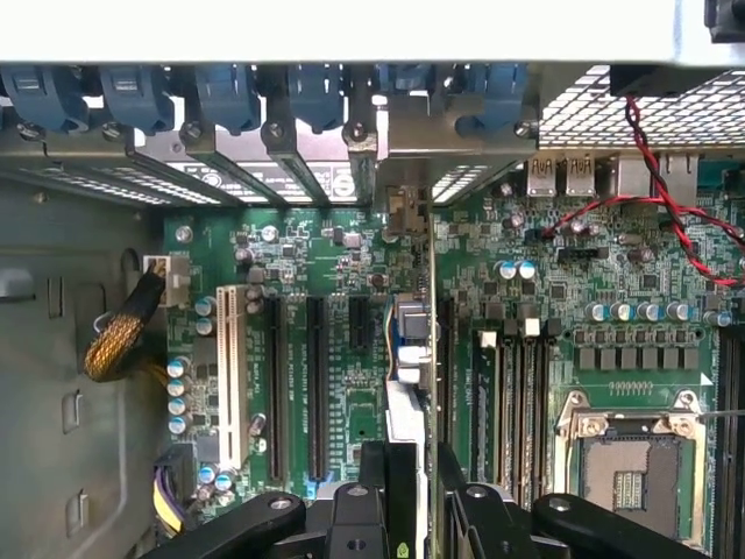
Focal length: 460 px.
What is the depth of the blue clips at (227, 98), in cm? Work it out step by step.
Physical span ≈ 1.2 cm
Edge pixels: (201, 103), (256, 93)
Apparent span = √((256 − 201)² + (103 − 93)²) = 56 px
Depth = focal length × physical span ÷ apparent span = 460 × 1.2 ÷ 56 = 9.9 cm
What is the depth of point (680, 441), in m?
0.227
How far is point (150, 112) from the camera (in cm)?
10.3
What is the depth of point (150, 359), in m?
0.219
